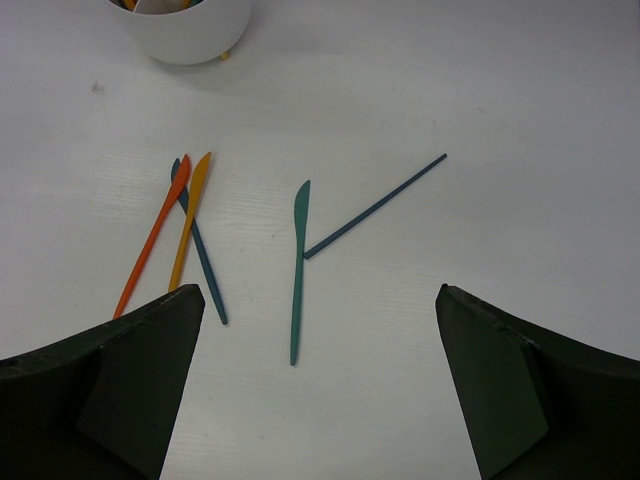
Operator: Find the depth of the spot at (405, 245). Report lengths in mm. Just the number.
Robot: 402
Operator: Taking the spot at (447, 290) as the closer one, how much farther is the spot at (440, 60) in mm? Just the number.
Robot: 307
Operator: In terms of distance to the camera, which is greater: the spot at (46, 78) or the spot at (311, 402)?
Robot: spot at (46, 78)
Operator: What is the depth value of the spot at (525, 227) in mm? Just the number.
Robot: 402
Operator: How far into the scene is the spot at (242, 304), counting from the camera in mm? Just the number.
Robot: 395
